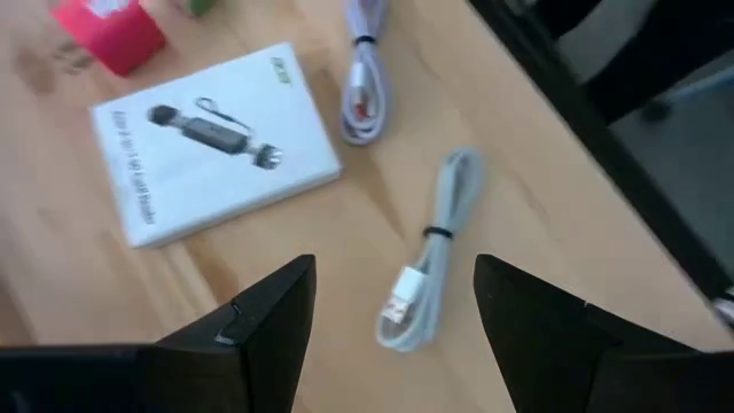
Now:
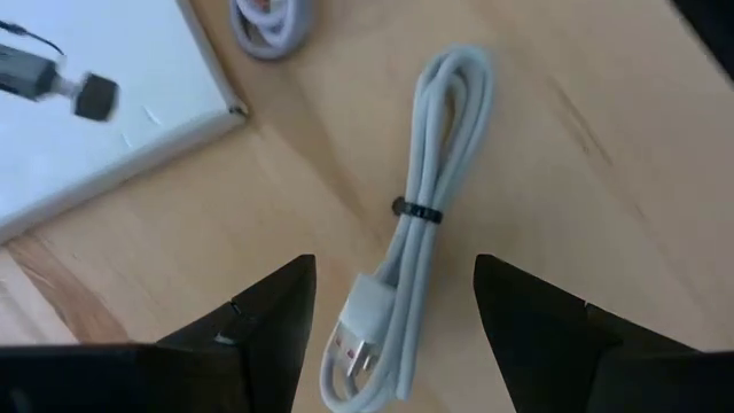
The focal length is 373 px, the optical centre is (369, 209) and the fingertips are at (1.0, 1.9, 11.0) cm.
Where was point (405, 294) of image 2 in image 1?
[432, 279]
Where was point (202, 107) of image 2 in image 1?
[322, 167]
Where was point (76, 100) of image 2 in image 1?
[255, 157]
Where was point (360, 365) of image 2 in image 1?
[404, 317]
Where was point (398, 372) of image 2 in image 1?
[428, 326]
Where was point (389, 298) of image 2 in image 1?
[423, 279]
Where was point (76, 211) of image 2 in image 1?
[230, 222]
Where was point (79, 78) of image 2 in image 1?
[259, 146]
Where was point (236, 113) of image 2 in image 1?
[341, 171]
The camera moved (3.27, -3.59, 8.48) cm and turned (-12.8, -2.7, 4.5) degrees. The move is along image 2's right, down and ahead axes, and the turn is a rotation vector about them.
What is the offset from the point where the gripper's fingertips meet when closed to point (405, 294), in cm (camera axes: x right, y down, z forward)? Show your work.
Match in image 1: (432, 279)
Lens distortion: small
With the camera's turn undone = (432, 279) rotated by (12.8, 2.7, -4.5) degrees = (451, 189)
Disparity in y = 189 - 294 = -105 px
Pixels from centre = 189 - 209 = -20 px
Depth = (focal length · move down - pixels from centre · move ahead) / disparity = (373 · (-3.59) - (-20) · 8.48) / (-105) = (-1339.07 - (-169.6)) / (-105) = -1169.47 / (-105) = 11.1 cm
Right of the camera = (x - centre x) · depth / focal length = (405 - 369) · 11.1 / 373 = 1.1 cm
Down from the camera = (y - centre y) · depth / focal length = (294 - 209) · 11.1 / 373 = 2.5 cm
Offset = (right, down, depth) - fingertips = (1.1, 2.5, 11.1) - (1.0, 1.9, 11.0) = (0.1, 0.6, 0.1) cm
Would closing now pinch that exact spot? yes
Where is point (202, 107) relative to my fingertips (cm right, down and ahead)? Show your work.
Match in image 1: (322, 167)
Lens distortion: small
With the camera's turn undone = (322, 167) rotated by (12.8, 2.7, -4.5) degrees = (331, 83)
Disparity in x = 331 - 202 = 129 px
Pixels from centre = 331 - 369 = -38 px
Depth = (focal length · move right - pixels from centre · move ahead) / disparity = (373 · 3.27 - (-38) · 8.48) / 129 = (1219.71 - (-322.24)) / 129 = 1541.95 / 129 = 12.0 cm
Right of the camera = (x - centre x) · depth / focal length = (202 - 369) · 12.0 / 373 = -5.4 cm
Down from the camera = (y - centre y) · depth / focal length = (107 - 209) · 12.0 / 373 = -3.3 cm
Offset = (right, down, depth) - fingertips = (-5.4, -3.3, 12.0) - (1.0, 1.9, 11.0) = (-6.4, -5.2, 1.0) cm
Would closing now pinch that exact spot? no
